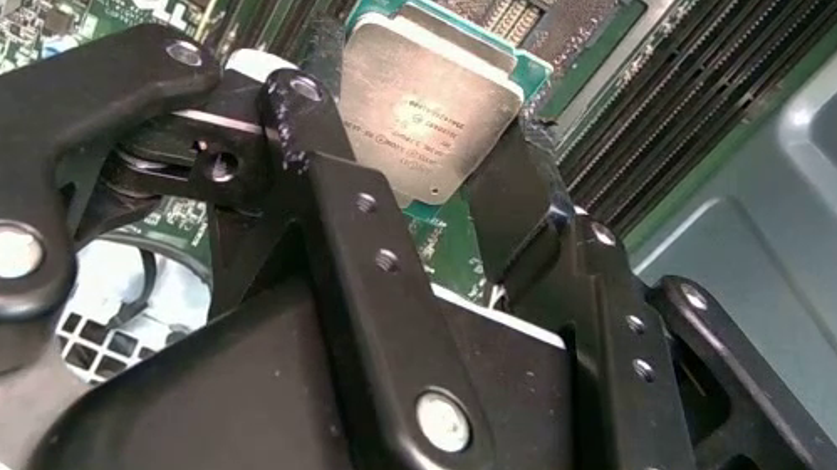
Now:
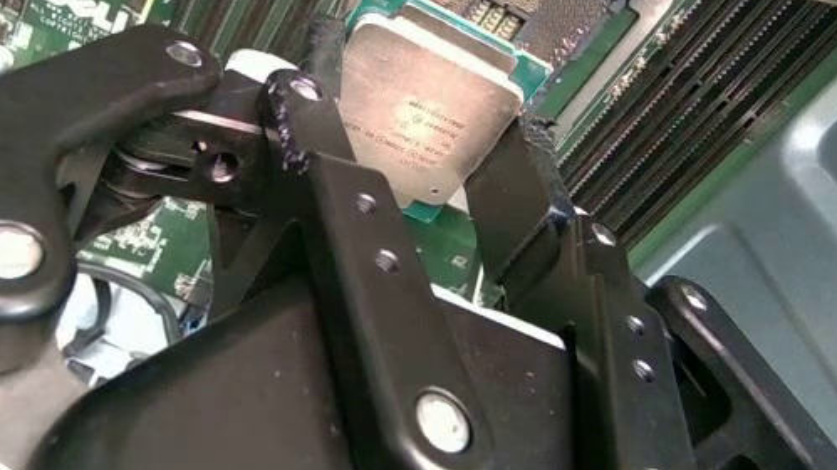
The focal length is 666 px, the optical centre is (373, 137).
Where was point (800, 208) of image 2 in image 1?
[793, 180]
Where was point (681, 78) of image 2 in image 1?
[686, 63]
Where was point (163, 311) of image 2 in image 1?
[209, 280]
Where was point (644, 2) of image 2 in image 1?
out of view
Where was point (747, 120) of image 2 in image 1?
[745, 101]
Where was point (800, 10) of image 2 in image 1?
[793, 1]
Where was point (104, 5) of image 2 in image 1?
out of view
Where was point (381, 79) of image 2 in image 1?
moved
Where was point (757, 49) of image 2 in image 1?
[754, 37]
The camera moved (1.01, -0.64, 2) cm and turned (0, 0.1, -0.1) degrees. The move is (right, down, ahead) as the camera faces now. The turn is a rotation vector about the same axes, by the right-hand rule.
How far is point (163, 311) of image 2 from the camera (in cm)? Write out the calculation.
Match in image 1: (209, 280)
Lens distortion: small
Corrected for the turn = (209, 280) rotated by (0, -0.1, 0.1) degrees = (208, 280)
Disparity in x = 208 − 163 = 45 px
Pixels from centre = 208 − 373 = -165 px
Depth = (focal length × move right − pixels from centre × move ahead) / disparity = (666 × 1.01 − (-165) × 2) / 45 = (672.66 − (-330)) / 45 = 1002.66 / 45 = 22.3 cm
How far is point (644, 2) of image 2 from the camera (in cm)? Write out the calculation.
Match in image 1: out of view, so can't triangulate
Depth by eye ≈ 17.4 cm
